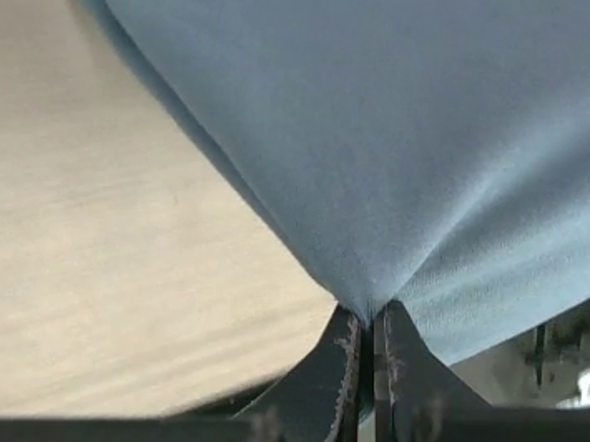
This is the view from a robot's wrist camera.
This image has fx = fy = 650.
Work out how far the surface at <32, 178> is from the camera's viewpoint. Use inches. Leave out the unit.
11.5
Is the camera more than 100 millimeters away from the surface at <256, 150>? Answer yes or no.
yes
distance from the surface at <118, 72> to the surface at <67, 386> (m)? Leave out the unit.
0.151
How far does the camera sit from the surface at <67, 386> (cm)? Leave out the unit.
32.7
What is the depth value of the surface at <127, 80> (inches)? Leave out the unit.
11.6
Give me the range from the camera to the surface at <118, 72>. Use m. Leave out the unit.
0.292
